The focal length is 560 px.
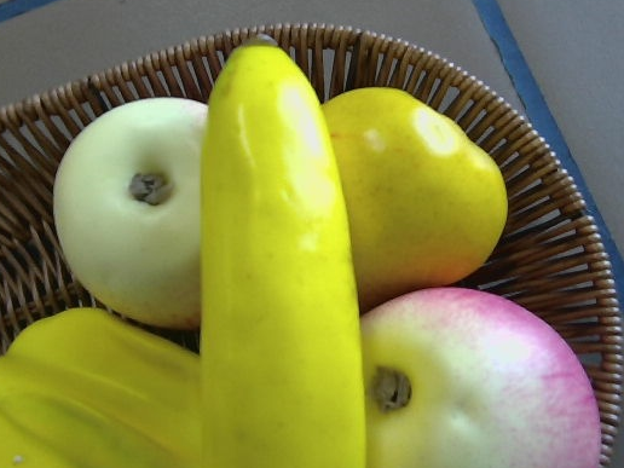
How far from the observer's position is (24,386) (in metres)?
0.183

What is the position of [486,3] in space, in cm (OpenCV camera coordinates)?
(8.2, -10.8, 26.0)

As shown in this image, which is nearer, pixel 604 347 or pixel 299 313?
pixel 299 313

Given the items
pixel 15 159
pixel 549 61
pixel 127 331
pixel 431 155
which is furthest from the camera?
pixel 549 61

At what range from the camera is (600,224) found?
0.786 ft

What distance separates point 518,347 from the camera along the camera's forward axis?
0.153 metres

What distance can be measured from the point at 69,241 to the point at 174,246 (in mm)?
36

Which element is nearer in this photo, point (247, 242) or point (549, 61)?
point (247, 242)

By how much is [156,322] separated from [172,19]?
15.9cm

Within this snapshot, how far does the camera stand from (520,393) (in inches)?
5.76

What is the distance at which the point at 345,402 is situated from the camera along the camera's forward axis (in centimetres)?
13.2

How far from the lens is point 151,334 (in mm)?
191

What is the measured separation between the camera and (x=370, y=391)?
157 mm

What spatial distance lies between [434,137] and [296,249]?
0.063 m

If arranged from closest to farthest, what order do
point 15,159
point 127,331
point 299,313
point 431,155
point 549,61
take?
1. point 299,313
2. point 431,155
3. point 127,331
4. point 15,159
5. point 549,61

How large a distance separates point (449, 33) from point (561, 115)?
6.3 cm

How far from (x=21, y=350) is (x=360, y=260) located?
0.121 m

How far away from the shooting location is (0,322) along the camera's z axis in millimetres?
241

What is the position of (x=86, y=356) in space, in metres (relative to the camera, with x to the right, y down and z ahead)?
(-0.074, 0.040, 0.185)

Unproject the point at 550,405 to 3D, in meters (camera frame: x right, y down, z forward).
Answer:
(0.063, 0.045, 0.147)

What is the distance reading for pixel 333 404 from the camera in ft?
0.425

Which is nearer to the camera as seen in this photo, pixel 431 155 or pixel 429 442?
pixel 429 442

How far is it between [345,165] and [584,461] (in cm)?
10.5
